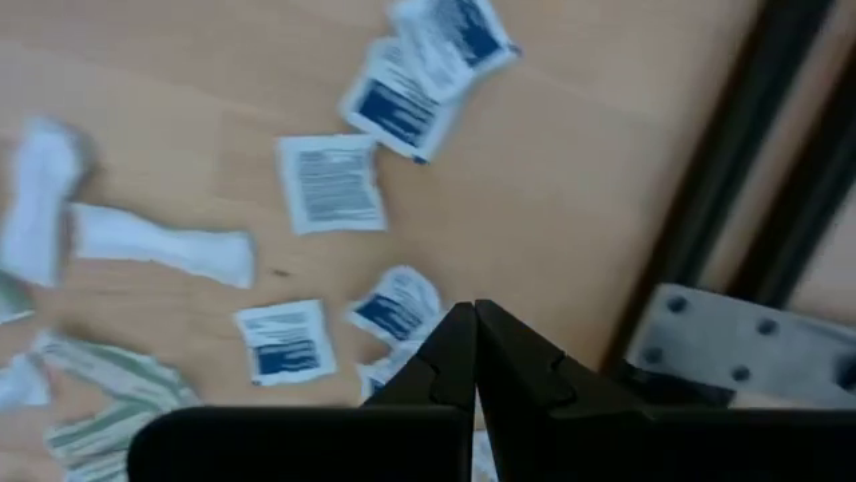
Operator: Checking alignment with the small white sachet at (289, 347): does the arm go left or right? Tell me briefly.
Robot: Should be left.
Operator: Distance from the jaw tips to the small white sachet at (289, 347) along the approach axis? Tell me briefly.
Robot: 11.3 cm.
